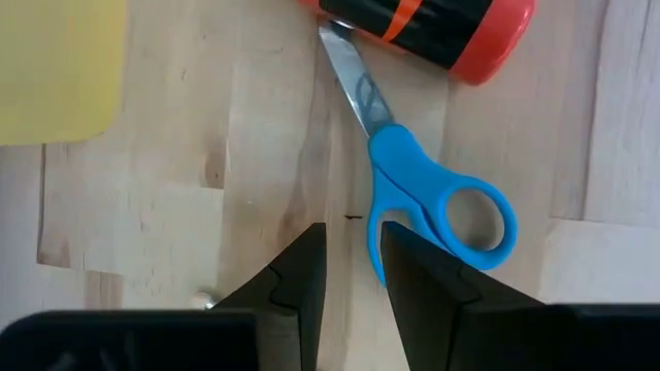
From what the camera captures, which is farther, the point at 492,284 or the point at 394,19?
the point at 394,19

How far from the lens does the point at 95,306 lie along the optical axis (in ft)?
0.500

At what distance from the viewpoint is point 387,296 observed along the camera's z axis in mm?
140

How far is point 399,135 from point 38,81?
0.162 meters

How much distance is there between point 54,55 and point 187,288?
0.394ft

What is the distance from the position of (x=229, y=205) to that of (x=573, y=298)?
0.481 feet

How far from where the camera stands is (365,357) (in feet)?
0.466

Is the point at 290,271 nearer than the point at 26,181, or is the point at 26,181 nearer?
the point at 290,271

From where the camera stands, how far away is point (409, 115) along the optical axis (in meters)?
0.136

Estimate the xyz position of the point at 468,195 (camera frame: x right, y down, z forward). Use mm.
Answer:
(57, 5, 135)

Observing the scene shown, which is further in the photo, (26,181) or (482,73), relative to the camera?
(26,181)

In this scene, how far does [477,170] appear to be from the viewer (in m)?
0.135

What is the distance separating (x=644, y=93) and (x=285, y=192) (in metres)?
0.146

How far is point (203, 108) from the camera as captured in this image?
0.473 ft

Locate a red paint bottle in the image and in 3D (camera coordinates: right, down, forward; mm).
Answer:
(428, 21), at (32, -51, 105)

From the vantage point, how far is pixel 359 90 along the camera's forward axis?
0.445ft

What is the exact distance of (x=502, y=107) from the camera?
13.3 centimetres

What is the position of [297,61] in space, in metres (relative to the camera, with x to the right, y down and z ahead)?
(-0.013, -0.051, 0.140)
